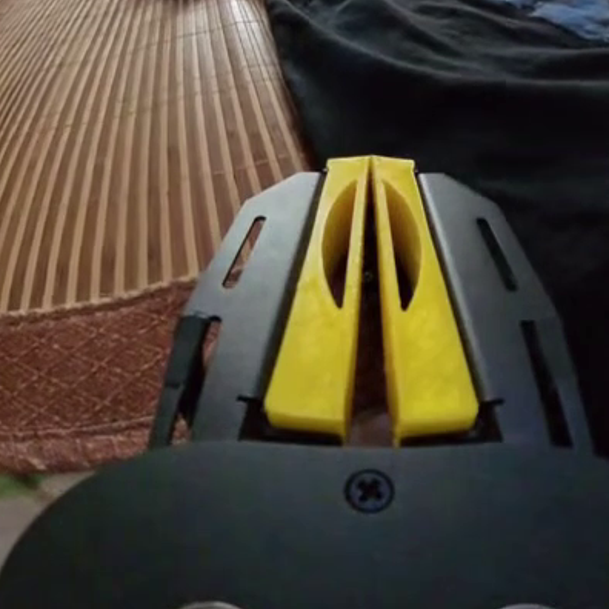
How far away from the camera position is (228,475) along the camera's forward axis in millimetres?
60

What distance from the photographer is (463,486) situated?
5.5 centimetres

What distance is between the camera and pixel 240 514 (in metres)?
0.056

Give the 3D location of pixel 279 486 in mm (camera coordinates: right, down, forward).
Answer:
(-4, 25, 58)

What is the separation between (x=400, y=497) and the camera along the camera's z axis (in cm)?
5.5

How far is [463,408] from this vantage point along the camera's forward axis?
69 mm

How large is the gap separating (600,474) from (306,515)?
0.040m

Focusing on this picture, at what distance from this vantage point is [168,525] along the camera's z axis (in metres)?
0.055

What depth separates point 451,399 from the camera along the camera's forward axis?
0.232ft

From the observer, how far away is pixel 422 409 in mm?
70

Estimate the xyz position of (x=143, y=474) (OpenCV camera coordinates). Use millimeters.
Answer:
(-23, 25, 60)

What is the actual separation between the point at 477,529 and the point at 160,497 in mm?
41

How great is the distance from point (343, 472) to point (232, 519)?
0.016m

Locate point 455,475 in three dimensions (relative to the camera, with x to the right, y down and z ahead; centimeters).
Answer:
(1.9, 2.4, 5.6)

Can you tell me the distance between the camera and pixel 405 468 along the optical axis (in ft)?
0.190
